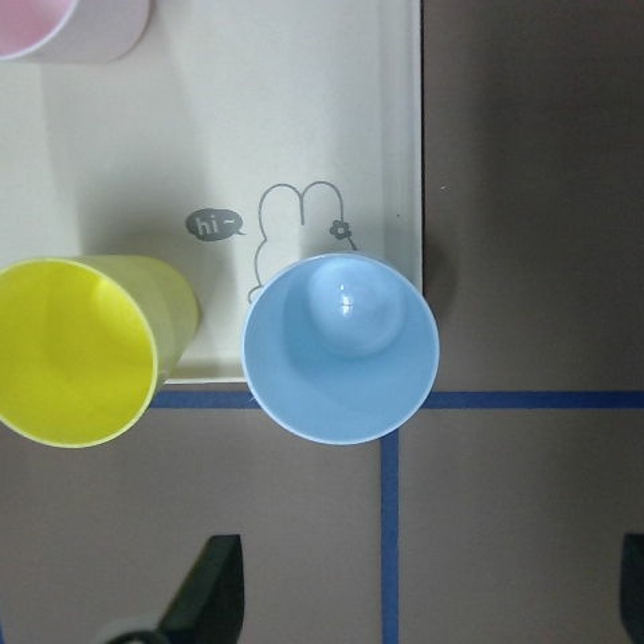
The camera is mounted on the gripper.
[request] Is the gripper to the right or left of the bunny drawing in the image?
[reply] right
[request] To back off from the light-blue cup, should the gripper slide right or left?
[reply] right
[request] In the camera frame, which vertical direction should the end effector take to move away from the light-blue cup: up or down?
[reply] down
